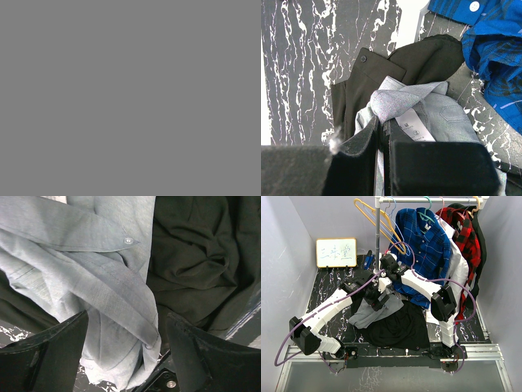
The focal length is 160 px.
How far back from the lens is the label at pixel (413, 127)? It's roughly 18.6 centimeters from the lens.
I'm wondering how far the spot at (297, 11) is from the label at pixel (413, 127). approx 39.2 centimeters
Which would the camera see as farther away: the spot at (332, 16) or the spot at (420, 26)? The spot at (332, 16).
Need the farther of the spot at (303, 27) and the spot at (486, 14) from the camera. The spot at (303, 27) is the farther one.
How far does the camera sit from the spot at (280, 23)? Estimated at 40.7 centimeters.
Find the distance between the spot at (297, 11) and the camera. Somewhere near 37.4 centimeters.
Compute the depth of the spot at (309, 135) in camera coordinates. Estimated at 43.0 centimeters.
